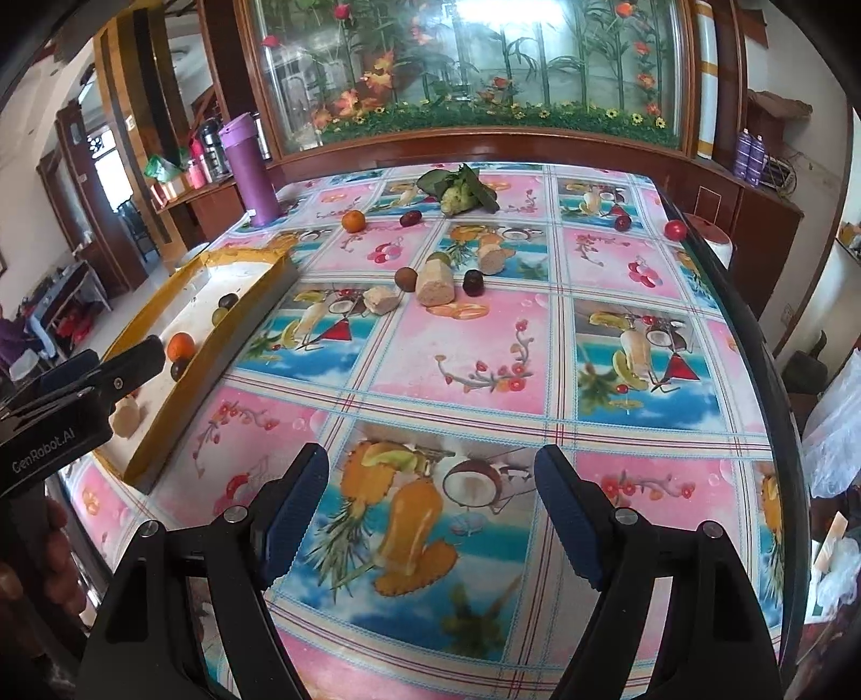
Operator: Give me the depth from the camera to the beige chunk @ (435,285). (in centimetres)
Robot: 26.8 cm from the camera.
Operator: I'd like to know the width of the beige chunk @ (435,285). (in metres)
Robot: My estimate is 0.031 m.
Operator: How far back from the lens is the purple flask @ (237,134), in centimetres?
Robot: Approximately 39.5 cm.
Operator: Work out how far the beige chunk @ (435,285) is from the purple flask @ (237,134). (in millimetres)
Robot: Estimated: 477 mm.
